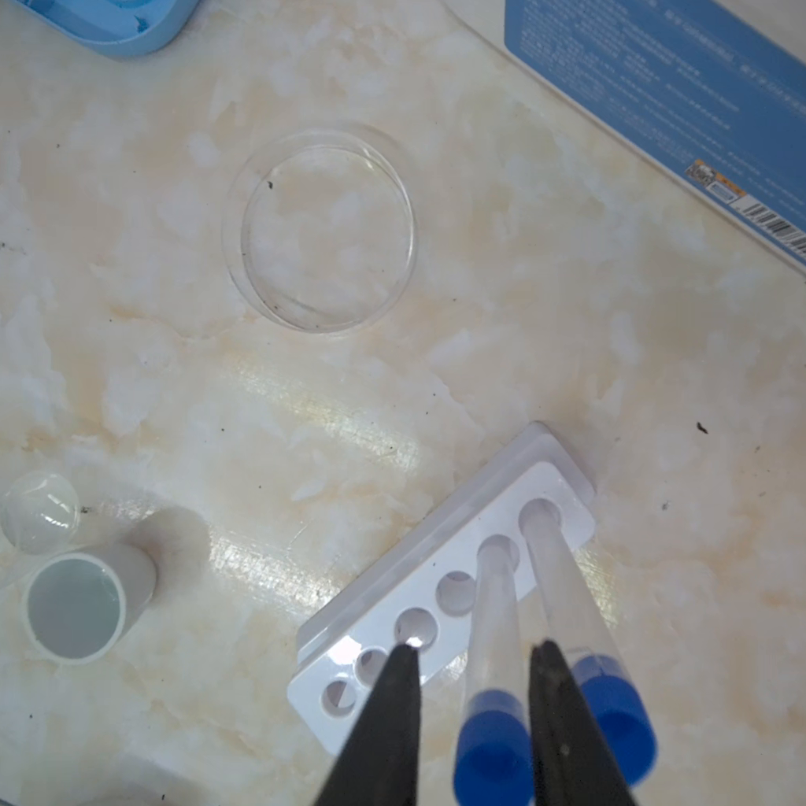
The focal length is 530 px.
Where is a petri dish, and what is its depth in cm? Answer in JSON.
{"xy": [319, 222], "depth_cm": 26.5}
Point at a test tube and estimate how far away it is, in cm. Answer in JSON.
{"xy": [634, 737], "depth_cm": 8.0}
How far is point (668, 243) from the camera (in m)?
0.266
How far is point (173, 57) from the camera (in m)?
0.265
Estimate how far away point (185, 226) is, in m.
0.264
